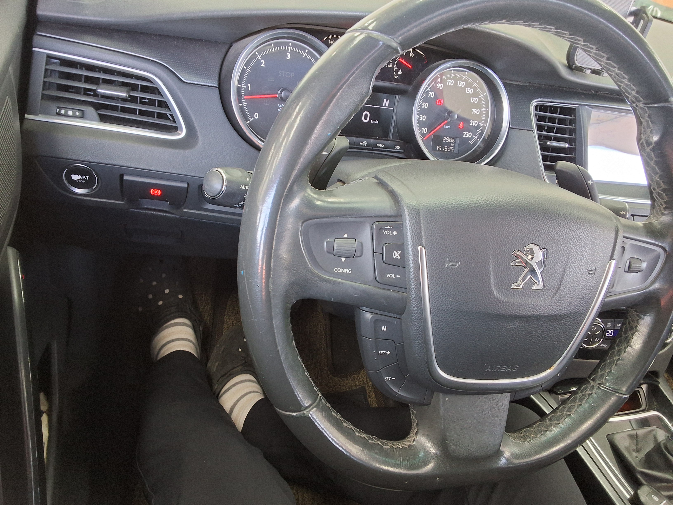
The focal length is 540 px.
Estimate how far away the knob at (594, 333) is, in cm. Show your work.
Opposite edges: (601, 321), (583, 347)
Actual span ≈ 4.3 cm
Apparent span = √((601 - 583)² + (347 - 321)²) = 32 px
Depth = focal length · actual span / apparent span = 540 · 4.3 / 32 = 72.6 cm
